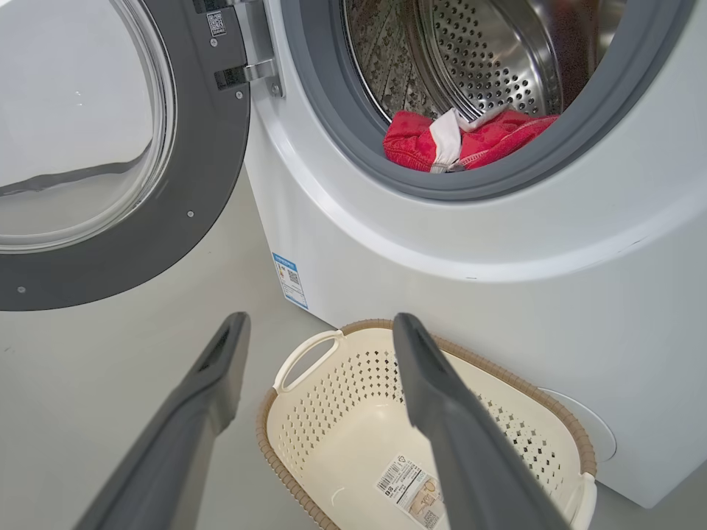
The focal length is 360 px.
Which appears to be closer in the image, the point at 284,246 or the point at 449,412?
the point at 449,412

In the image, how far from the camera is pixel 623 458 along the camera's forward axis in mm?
371

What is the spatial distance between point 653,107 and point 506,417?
0.314 metres

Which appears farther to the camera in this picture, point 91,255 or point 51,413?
point 51,413

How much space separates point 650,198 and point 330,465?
0.439 m

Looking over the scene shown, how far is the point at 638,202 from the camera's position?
0.275 metres

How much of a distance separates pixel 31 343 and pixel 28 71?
68.8cm

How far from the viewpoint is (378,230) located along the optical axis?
1.520 feet

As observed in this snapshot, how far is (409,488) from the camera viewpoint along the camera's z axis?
17.16 inches

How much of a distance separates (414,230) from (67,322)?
0.845 meters

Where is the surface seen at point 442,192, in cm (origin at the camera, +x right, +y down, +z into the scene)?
(8.5, -7.1, 37.5)

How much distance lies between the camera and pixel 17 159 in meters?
0.328

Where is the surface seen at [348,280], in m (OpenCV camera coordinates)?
(-0.010, 0.024, 0.537)

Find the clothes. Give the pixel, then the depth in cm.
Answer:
[413,140], 40.5 cm

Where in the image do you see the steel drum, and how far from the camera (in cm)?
(487,51), 65.0 cm

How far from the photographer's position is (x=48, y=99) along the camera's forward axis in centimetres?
32.9

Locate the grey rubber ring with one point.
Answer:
(354, 146)

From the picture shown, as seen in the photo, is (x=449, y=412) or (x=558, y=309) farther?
(x=558, y=309)

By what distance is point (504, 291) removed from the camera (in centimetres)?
36.7

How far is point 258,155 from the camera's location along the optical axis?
0.526 meters

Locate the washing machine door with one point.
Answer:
(132, 243)
